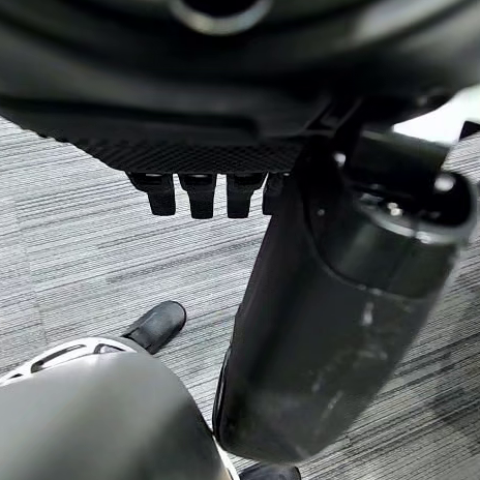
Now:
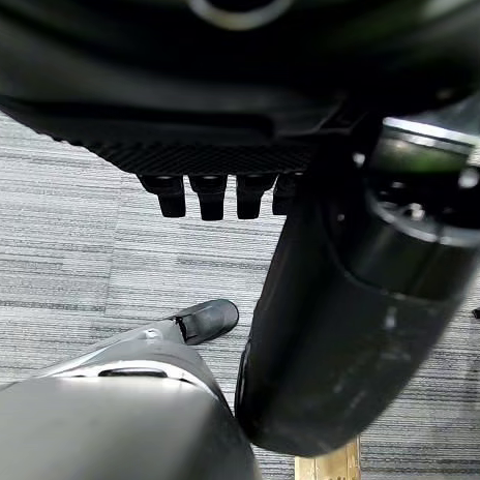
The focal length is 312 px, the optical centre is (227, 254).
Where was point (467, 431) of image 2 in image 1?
hidden
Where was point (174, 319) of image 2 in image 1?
[123, 337]
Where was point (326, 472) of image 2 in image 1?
hidden
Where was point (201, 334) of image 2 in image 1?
[154, 342]
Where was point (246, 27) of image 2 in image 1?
on the gripper
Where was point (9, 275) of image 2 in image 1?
out of view
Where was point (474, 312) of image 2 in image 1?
hidden
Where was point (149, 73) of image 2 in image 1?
on the gripper
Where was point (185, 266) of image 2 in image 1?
[118, 283]
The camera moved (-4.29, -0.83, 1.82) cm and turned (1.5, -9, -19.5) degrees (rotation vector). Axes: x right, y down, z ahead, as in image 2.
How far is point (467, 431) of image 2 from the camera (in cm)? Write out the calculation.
Match in image 1: hidden, so can't triangulate
Depth ~ 57.7 cm
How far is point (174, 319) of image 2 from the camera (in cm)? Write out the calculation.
Match in image 1: (123, 337)
Lens distortion: small
Corrected for the turn = (123, 337) rotated by (-1.5, 9, 19.5) degrees = (152, 312)
Parallax in x = 152 - 174 = -22 px
Pixels from centre = 152 - 227 = -75 px
Depth = (focal length * move right - pixels from centre * move ahead) / parallax = (312 * (-4.29) - (-75) * 1.82) / (-22) = (-1338.48 - (-136.5)) / (-22) = -1201.98 / (-22) = 54.6 cm
